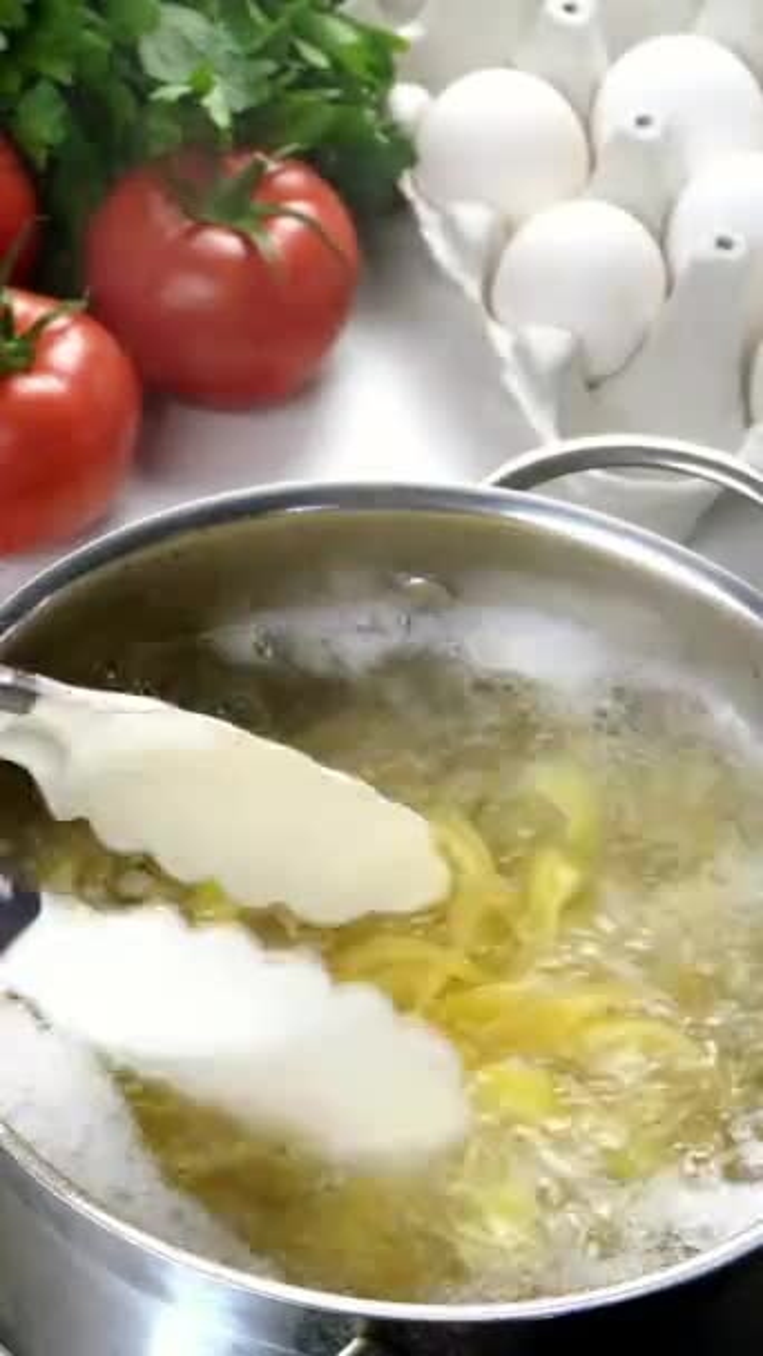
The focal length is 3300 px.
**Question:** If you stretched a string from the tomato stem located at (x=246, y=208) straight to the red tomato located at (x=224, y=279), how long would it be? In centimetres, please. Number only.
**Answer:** 2.2

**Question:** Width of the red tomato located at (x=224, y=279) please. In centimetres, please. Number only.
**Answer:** 7.5

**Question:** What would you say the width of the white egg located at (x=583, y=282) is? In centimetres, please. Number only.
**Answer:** 4.6

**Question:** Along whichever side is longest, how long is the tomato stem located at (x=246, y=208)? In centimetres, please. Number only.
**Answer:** 5.6

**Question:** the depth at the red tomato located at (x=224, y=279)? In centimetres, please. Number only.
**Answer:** 92.7

